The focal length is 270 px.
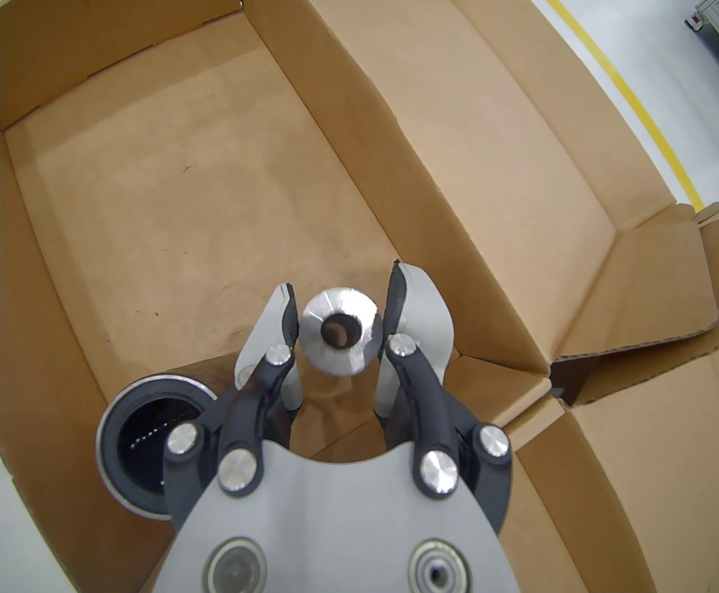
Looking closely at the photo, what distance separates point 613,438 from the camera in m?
0.11

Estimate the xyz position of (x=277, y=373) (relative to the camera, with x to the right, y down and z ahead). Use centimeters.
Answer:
(-2.2, 2.7, 8.4)

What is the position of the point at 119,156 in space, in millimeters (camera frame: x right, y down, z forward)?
(-153, -89, 173)

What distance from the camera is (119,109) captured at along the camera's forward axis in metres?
0.18

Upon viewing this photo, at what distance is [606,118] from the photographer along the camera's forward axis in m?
0.21

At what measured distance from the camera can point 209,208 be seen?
17.3 centimetres

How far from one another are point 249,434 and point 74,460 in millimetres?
129

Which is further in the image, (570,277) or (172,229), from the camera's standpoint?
(172,229)

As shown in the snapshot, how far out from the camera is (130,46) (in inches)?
6.89

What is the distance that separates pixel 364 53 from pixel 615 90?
5.635 ft

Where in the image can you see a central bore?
[336,334]

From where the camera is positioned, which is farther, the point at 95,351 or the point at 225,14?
the point at 225,14

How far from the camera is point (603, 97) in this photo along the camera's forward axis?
209 millimetres

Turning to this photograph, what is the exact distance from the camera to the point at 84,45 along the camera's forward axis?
0.16 meters

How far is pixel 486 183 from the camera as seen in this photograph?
0.428ft

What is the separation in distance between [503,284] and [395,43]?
144mm

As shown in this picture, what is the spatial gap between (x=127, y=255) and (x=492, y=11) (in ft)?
1.20
